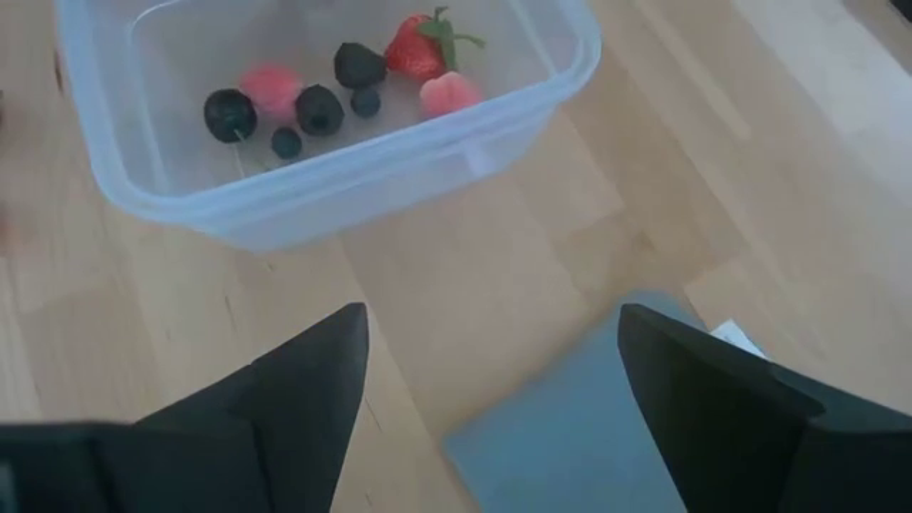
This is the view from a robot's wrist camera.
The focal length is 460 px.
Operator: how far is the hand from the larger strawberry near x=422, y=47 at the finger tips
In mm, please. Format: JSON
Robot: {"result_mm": 186}
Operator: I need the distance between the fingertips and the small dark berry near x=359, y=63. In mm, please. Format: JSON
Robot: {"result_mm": 184}
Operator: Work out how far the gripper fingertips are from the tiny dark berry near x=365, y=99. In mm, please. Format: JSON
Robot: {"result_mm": 169}
